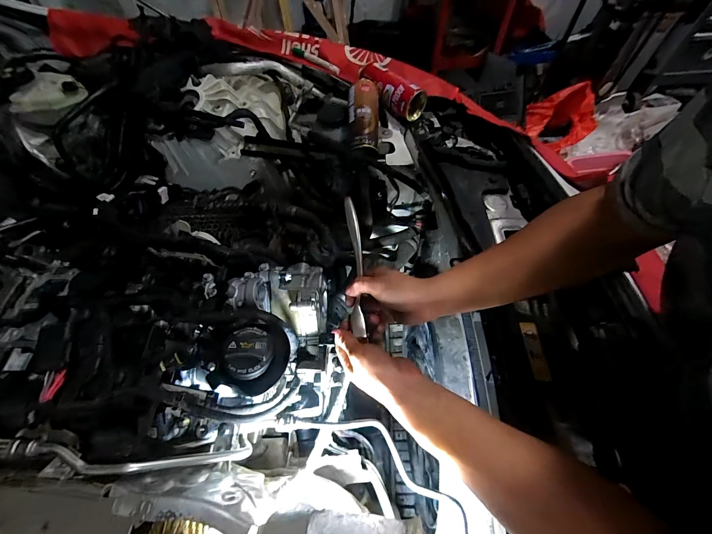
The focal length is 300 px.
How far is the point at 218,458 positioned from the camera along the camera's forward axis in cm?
31.6

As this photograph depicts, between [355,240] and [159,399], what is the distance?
0.304m

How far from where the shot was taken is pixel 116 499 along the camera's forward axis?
0.269 m

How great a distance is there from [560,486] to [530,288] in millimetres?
197

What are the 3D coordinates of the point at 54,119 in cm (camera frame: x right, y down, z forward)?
(-59.4, -29.1, 59.8)

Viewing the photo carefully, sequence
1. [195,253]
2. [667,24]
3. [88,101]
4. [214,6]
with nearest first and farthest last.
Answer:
[195,253] → [88,101] → [214,6] → [667,24]

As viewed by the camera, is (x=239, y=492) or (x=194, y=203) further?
(x=194, y=203)

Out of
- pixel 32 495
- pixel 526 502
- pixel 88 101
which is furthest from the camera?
pixel 88 101

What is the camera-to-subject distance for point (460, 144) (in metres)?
0.691

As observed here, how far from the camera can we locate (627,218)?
31.8cm

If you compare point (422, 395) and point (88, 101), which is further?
point (88, 101)

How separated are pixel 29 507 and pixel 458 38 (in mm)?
2749

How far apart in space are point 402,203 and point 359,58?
433 millimetres

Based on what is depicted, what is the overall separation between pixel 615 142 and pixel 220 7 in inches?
98.10

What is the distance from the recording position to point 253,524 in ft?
0.925

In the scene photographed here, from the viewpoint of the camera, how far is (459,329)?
479 mm

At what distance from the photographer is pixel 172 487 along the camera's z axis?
0.290 m

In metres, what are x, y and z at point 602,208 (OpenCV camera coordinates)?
(0.262, -0.062, 0.323)

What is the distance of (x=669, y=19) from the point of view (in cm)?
167.4

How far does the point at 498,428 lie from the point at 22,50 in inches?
54.97

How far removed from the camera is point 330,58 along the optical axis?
82.9cm

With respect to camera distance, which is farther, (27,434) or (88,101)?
(88,101)

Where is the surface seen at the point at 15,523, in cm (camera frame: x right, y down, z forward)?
(-29.6, 22.3, 26.4)
